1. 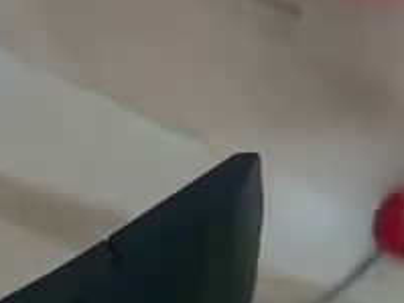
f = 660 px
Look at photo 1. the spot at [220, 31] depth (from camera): 23.3 cm
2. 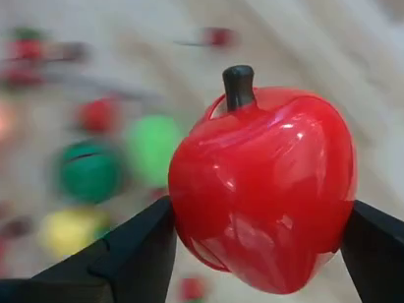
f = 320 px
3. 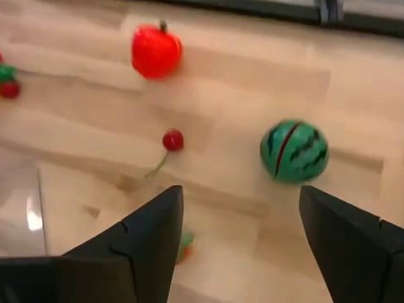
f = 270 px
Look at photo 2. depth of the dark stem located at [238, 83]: 9.0 cm
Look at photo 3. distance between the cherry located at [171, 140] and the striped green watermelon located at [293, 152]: 13.1 cm
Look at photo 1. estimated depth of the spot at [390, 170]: 22.2 cm
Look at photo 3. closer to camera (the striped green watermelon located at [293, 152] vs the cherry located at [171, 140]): the striped green watermelon
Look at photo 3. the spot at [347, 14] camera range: 29.2 cm
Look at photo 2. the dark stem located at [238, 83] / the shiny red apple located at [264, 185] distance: 3.0 cm
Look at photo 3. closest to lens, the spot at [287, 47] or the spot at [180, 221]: the spot at [180, 221]
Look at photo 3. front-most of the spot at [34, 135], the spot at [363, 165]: the spot at [363, 165]
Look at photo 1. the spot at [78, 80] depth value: 25.2 cm
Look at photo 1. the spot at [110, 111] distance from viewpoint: 25.0 cm
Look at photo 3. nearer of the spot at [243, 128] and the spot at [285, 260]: the spot at [285, 260]
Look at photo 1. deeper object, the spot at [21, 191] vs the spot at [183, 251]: the spot at [21, 191]
